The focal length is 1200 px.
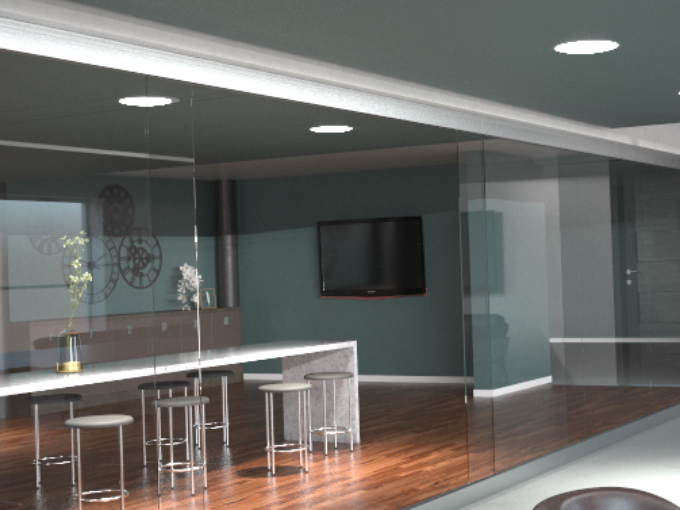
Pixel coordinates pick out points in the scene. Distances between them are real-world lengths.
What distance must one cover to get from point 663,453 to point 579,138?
6.58 ft

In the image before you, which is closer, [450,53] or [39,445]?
[39,445]

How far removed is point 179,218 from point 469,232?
222 cm

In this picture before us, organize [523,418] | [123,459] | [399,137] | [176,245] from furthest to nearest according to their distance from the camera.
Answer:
[399,137] > [523,418] > [176,245] > [123,459]

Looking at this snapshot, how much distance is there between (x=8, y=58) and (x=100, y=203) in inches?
21.7

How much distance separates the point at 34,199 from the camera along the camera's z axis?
12.2ft

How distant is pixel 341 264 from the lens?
12.8 meters

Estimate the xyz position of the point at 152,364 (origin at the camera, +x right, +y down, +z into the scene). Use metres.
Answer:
(-0.63, 0.37, 4.13)

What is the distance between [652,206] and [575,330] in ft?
5.70

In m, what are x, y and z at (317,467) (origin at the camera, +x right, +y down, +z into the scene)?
(-0.13, 1.29, 7.34)

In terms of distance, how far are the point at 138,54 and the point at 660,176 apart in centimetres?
551

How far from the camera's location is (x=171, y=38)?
4124 millimetres

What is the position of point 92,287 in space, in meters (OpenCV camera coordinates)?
(-0.78, 0.10, 3.92)

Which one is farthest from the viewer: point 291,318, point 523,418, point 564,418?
point 291,318

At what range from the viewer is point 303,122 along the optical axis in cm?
684

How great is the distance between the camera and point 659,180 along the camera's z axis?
8.66 meters

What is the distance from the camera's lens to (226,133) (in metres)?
7.29

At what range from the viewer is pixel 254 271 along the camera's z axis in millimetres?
13505

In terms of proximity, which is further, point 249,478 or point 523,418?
point 249,478

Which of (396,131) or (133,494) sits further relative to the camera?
(396,131)

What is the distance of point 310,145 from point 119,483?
4419 millimetres

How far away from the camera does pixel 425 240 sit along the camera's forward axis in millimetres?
12296

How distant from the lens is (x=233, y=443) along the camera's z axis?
856 cm
